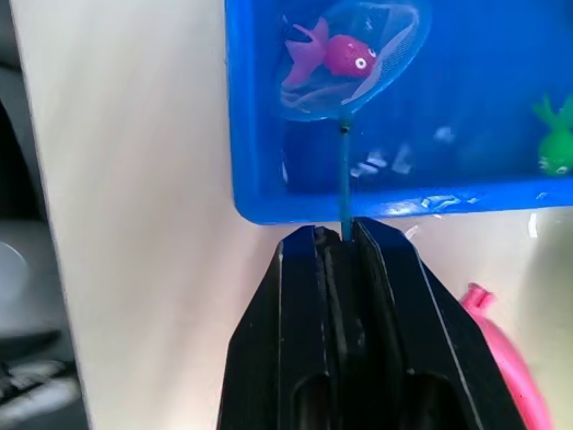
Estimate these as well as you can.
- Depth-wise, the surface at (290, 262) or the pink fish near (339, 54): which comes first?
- The surface at (290, 262) is the nearer one.
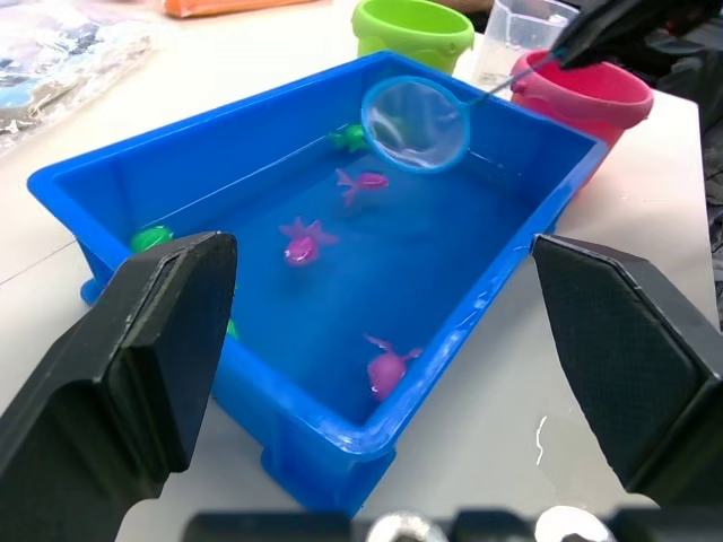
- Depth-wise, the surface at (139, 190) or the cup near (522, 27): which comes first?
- The surface at (139, 190) is the nearer one.
